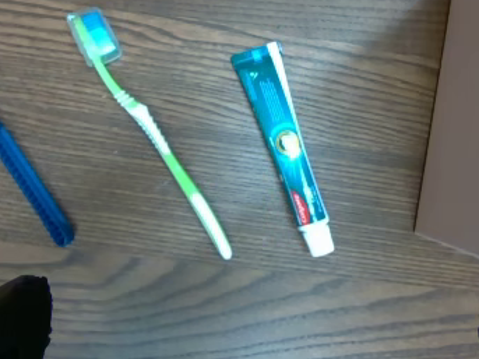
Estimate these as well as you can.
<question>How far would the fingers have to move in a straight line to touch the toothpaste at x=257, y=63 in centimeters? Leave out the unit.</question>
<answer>22.7</answer>
